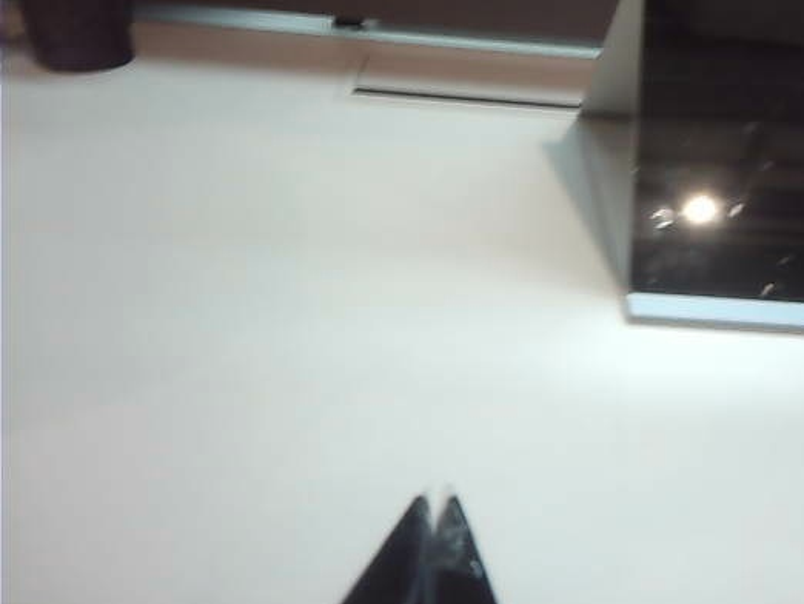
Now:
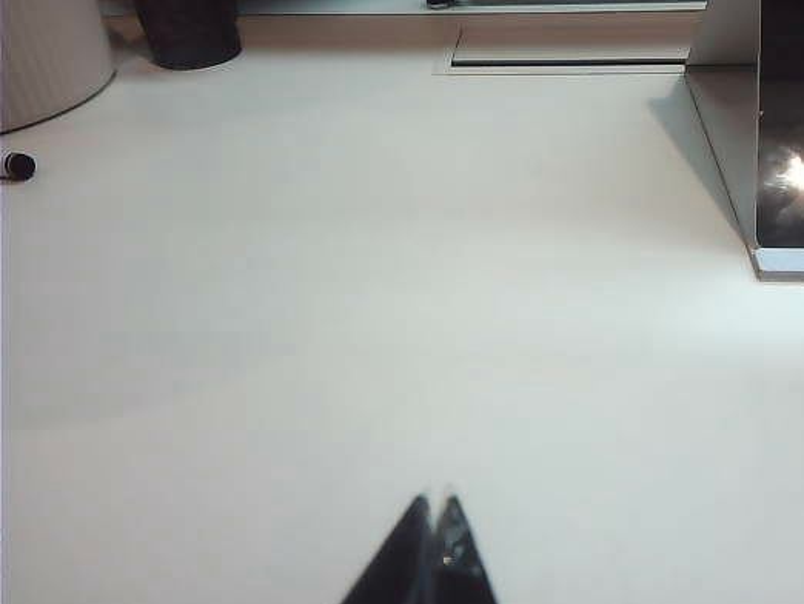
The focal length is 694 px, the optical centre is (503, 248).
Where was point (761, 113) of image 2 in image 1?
[636, 169]
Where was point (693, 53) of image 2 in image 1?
[586, 99]
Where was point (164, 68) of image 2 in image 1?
[49, 68]
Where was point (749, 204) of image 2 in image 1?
[623, 252]
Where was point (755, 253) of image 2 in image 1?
[627, 298]
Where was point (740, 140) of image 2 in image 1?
[621, 190]
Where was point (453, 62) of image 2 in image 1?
[356, 88]
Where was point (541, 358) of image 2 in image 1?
[422, 393]
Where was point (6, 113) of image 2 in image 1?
out of view
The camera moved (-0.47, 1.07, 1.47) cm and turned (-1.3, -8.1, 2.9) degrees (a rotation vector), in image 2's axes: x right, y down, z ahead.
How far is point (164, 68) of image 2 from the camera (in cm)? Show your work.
In image 1: (49, 68)
Lens distortion: small
Without the rotation = (49, 68) rotated by (1.3, 8.1, -2.9) degrees = (168, 85)
Shift in y = 85 - 68 = 17 px
Pixels from centre = 85 - 248 = -163 px
Depth = (focal length * move down - pixels from centre * move ahead) / shift = (694 * 1.07 - (-163) * 1.47) / 17 = (742.58 - (-239.61)) / 17 = 982.19 / 17 = 57.8 cm
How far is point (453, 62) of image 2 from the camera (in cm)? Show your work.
In image 1: (356, 88)
Lens distortion: small
Without the rotation = (356, 88) rotated by (1.3, 8.1, -2.9) degrees = (448, 80)
Shift in y = 80 - 62 = 18 px
Pixels from centre = 80 - 248 = -168 px
Depth = (focal length * move down - pixels from centre * move ahead) / shift = (694 * 1.07 - (-168) * 1.47) / 18 = (742.58 - (-246.96)) / 18 = 989.54 / 18 = 55.0 cm
